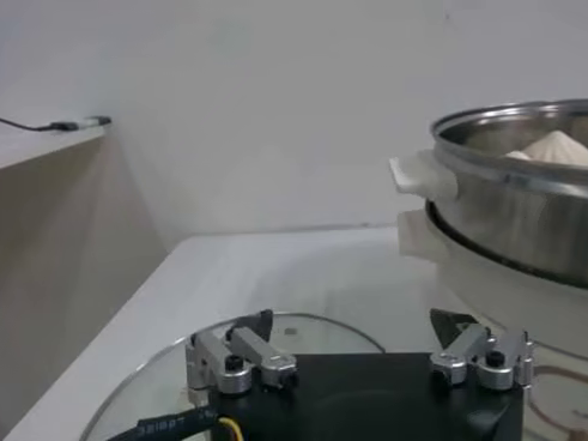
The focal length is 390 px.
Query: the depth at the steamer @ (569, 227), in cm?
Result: about 21.3 centimetres
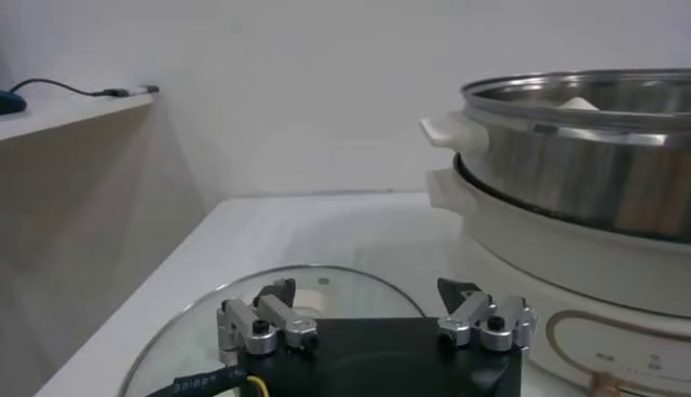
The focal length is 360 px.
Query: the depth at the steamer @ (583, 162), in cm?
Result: about 21.8 centimetres
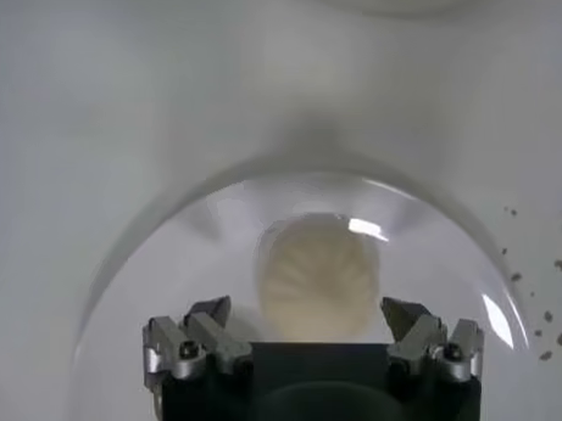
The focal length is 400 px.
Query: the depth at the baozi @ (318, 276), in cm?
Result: about 26.7 centimetres
